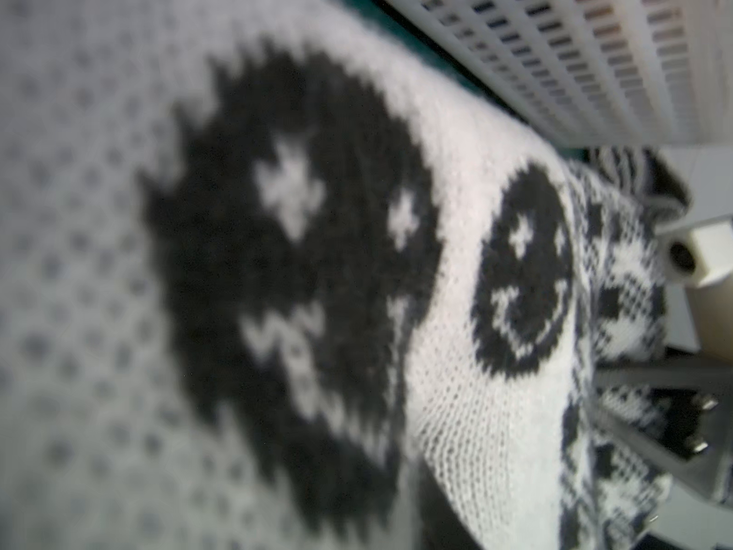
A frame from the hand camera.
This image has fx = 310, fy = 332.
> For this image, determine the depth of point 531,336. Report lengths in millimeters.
Roughly 122 millimeters.
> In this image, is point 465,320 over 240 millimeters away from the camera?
No
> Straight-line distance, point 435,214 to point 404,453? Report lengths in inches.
Roughly 2.5 inches in a straight line.
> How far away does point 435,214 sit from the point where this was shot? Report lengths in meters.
Close to 0.089 meters.
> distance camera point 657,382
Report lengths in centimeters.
I'd estimate 19.3 centimeters.
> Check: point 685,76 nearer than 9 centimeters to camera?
No
